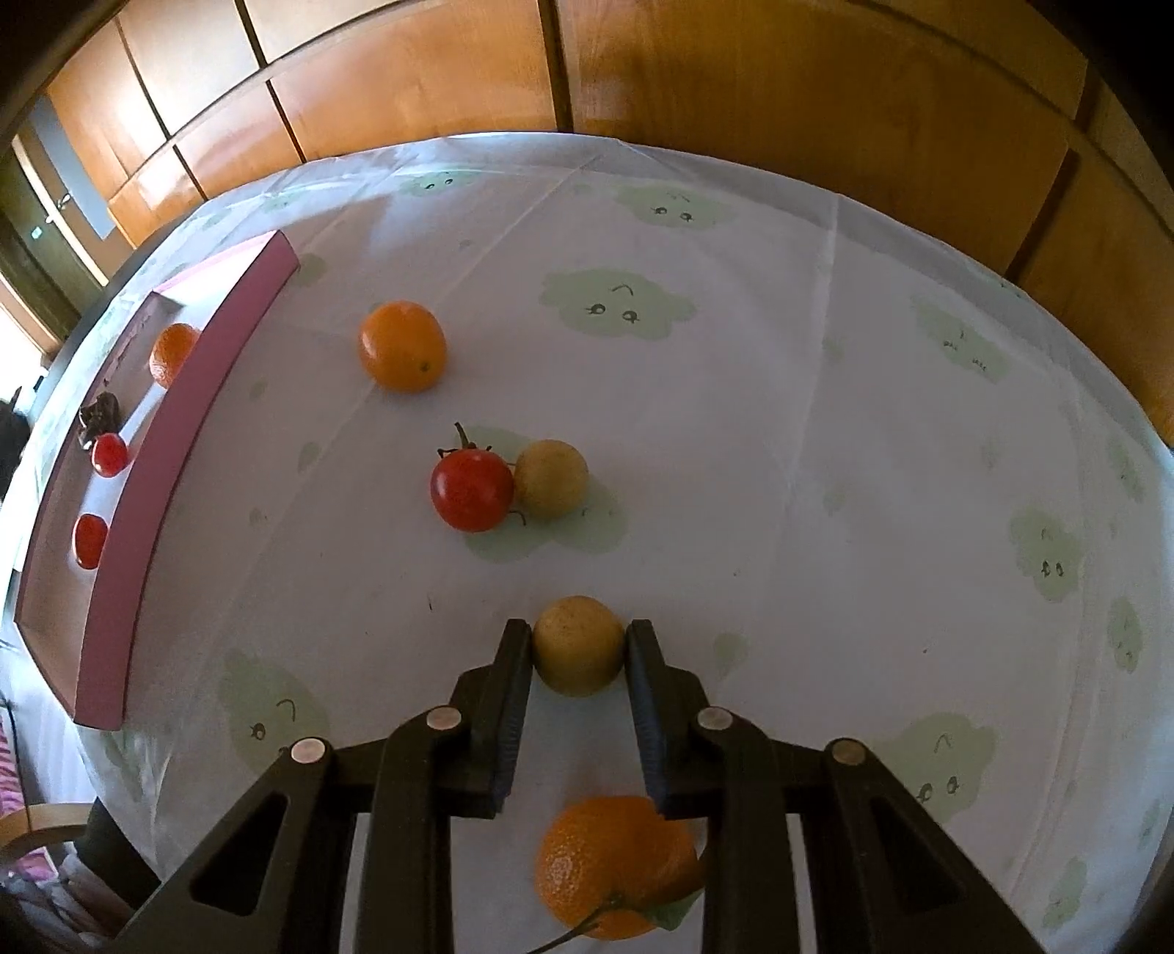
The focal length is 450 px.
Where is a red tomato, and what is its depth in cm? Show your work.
Pixel: (472, 490)
Endpoints: (472, 445), (472, 532)
Span in the image = 532 - 445 = 87 px
Actual span ≈ 2.6 cm
Depth = focal length × actual span / span in the image = 450 × 2.6 / 87 = 13.4 cm
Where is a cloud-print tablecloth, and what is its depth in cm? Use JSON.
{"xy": [808, 441], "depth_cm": 14.6}
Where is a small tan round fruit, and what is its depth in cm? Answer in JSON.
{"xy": [577, 661], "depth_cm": 10.9}
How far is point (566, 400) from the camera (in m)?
0.160
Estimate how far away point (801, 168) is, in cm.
22.3
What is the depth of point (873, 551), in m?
0.129
